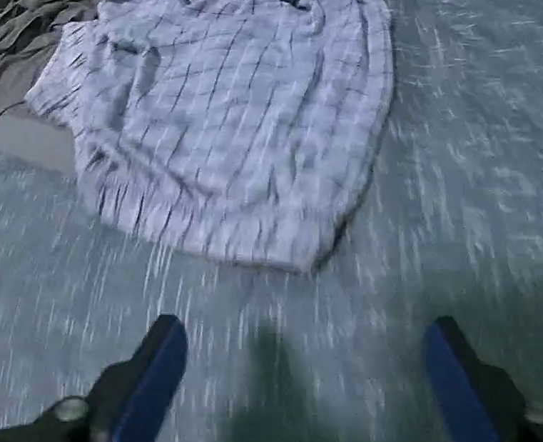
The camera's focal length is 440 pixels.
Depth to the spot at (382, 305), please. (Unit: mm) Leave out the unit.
161
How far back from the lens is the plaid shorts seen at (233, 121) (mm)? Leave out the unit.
216
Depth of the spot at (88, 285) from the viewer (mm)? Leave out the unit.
196
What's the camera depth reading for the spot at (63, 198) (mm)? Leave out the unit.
227
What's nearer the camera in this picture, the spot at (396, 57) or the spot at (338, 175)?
spot at (338, 175)
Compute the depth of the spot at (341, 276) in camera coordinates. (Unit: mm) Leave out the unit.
171
